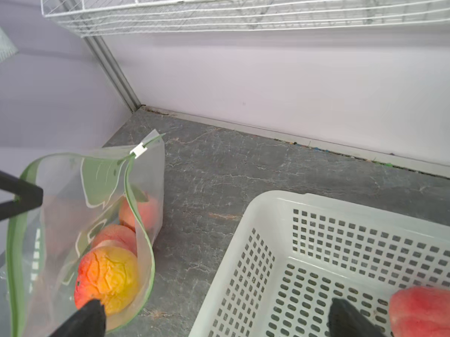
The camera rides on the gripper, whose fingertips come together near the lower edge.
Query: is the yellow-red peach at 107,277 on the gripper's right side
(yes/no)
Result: no
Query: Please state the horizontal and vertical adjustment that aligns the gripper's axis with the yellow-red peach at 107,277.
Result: It's 10.8 cm left and 11.1 cm down.
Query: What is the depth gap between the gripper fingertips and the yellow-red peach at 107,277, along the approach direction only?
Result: 11.8 cm in the pointing direction.
